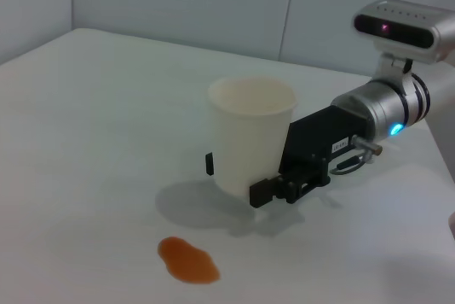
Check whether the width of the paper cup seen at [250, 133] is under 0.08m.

Yep.

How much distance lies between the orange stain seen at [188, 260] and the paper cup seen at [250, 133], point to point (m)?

Just about 0.108m.

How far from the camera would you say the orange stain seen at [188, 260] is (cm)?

Roughly 39.8cm.

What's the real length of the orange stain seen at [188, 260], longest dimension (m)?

It measures roughly 0.054m.

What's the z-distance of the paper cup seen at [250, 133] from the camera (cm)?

That's 40.5cm.

